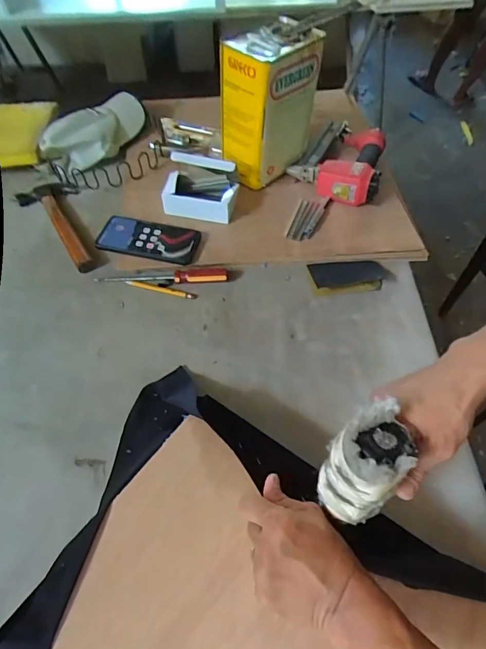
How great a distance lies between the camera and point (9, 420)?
21.16 inches

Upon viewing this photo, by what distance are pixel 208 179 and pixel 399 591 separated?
2.181 feet

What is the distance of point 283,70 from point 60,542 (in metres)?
0.721

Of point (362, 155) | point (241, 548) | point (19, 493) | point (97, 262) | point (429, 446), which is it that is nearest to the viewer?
point (429, 446)

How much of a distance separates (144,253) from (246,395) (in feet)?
0.981

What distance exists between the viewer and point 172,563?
0.401 meters

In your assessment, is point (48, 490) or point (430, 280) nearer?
point (48, 490)

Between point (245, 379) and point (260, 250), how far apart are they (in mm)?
237

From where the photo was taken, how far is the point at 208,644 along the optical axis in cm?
35.9

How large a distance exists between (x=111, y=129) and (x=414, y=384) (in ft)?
2.586

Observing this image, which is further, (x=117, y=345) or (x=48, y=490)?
(x=117, y=345)

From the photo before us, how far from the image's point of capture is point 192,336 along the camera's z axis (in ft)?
2.048

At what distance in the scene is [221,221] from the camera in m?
0.739

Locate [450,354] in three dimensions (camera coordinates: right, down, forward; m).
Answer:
(0.193, 0.028, 0.383)

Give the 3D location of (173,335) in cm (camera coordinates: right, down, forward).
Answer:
(-10.6, 1.6, 63.1)

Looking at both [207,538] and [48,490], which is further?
[48,490]

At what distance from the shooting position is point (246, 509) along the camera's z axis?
15.15 inches

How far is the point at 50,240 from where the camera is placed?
737 millimetres

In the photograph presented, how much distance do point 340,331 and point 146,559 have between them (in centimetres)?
40.3

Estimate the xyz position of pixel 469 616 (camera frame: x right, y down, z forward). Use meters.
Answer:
(0.207, 0.267, 0.377)

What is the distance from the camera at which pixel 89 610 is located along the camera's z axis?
14.66 inches

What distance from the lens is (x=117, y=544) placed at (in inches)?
16.11

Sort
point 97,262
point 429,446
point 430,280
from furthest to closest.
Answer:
point 430,280 → point 97,262 → point 429,446
